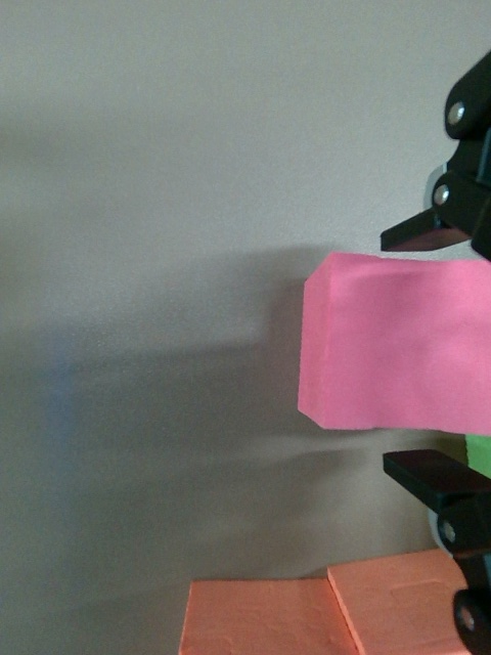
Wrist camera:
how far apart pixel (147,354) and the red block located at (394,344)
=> 11.1 cm or so.
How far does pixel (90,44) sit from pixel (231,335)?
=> approx 16.1 cm
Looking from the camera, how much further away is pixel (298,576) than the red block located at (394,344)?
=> Roughly 5.3 cm.
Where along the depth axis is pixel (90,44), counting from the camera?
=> Looks like 19.5 cm.
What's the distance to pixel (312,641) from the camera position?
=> I'd estimate 13.9 cm.
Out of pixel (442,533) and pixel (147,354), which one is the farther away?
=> Looks like pixel (147,354).
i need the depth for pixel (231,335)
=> 18.7 cm from the camera.
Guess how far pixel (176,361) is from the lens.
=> Approximately 18.5 cm.
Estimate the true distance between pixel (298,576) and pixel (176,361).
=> Straight line: 11.3 cm.
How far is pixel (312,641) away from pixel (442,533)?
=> Straight line: 7.1 cm.
